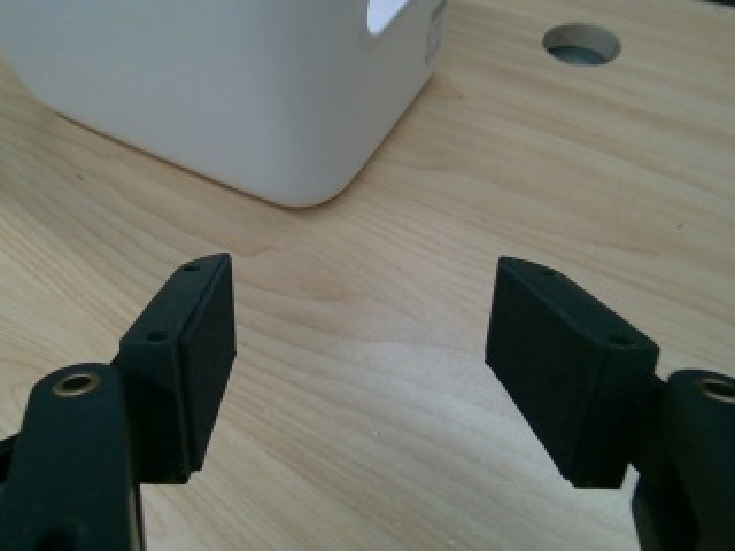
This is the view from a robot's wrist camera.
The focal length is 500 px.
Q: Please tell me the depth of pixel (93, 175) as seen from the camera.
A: 291 mm
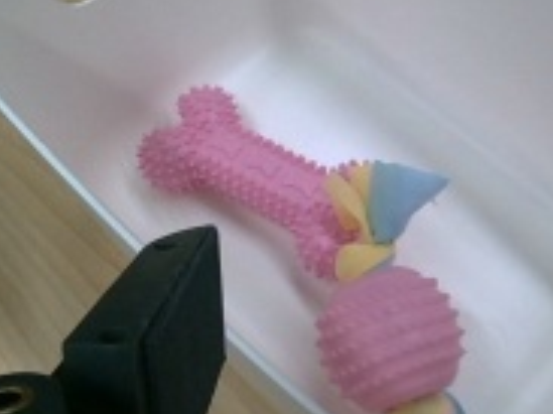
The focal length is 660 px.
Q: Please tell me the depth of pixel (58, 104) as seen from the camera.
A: 293 mm
